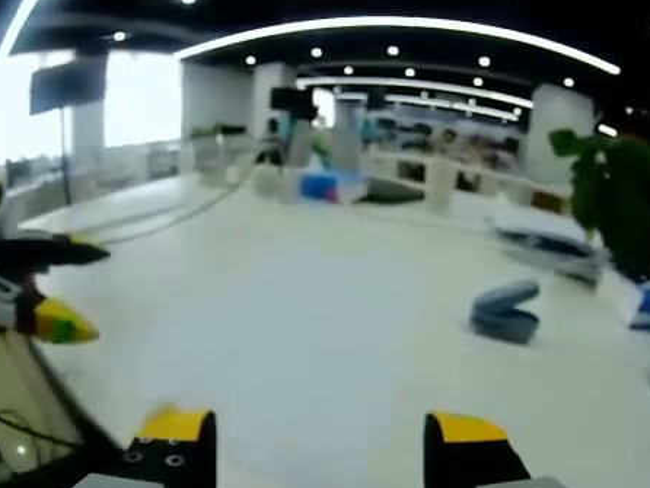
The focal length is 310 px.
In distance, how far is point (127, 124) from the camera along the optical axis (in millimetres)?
3575

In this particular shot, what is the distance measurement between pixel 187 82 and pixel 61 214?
4862 millimetres

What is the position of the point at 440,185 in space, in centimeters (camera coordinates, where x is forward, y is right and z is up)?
(64.5, 25.5, 13.3)

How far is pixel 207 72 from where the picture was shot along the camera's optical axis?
4.64 meters

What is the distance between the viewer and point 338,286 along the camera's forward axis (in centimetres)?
32.5

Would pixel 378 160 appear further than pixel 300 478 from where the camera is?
Yes

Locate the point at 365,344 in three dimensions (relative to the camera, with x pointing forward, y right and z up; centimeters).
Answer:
(23.4, 3.2, -7.9)

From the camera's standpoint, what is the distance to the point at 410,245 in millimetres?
464

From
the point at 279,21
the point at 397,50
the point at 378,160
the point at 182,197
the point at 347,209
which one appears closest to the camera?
the point at 347,209

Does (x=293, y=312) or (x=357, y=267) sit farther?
(x=357, y=267)

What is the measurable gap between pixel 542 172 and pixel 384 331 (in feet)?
17.06

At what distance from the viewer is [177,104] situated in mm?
4278

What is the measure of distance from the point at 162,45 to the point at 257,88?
2138 mm

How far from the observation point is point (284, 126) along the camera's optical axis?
4.29 m

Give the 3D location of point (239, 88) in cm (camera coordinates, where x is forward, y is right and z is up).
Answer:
(534.2, -162.1, 308.4)

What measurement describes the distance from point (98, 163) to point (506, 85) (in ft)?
22.18

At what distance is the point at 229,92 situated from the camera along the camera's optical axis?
516.9cm

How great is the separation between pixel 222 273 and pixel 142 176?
4.28m

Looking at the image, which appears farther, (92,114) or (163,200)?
(92,114)

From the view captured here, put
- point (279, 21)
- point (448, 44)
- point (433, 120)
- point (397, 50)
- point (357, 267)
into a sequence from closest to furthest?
point (357, 267) → point (279, 21) → point (448, 44) → point (397, 50) → point (433, 120)

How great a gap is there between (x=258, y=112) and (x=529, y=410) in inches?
243.69

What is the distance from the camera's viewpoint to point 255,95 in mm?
5487

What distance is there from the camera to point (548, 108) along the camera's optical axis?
12.333 feet
